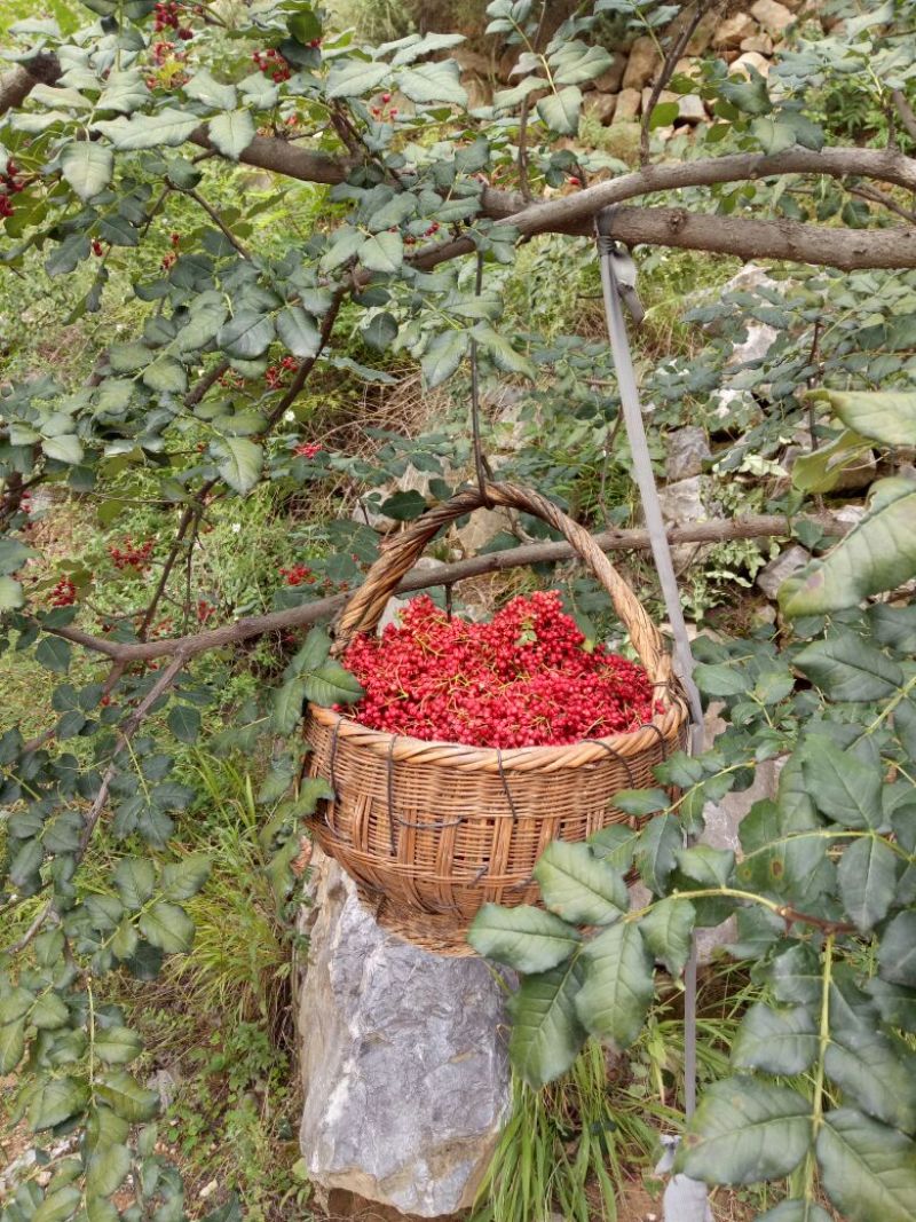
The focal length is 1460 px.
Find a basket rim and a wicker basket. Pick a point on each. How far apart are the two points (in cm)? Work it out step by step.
Basket rim: at (510, 754), depth ≈ 106.6 cm
Wicker basket: at (467, 790), depth ≈ 108.4 cm
Difference across the image ≈ 4.3 cm
Depth difference = 108.4 − 106.6 = 1.8 cm
Straight-line distance = √(difference across the image² + depth difference²) = √(4.3² + 1.8²) = 4.7 cm
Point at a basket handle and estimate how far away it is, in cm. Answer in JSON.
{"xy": [515, 499], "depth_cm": 129.4}
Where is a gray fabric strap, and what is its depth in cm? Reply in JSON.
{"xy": [655, 523], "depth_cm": 115.7}
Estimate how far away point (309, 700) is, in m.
1.160
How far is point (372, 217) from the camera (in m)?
1.140
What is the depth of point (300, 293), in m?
1.131
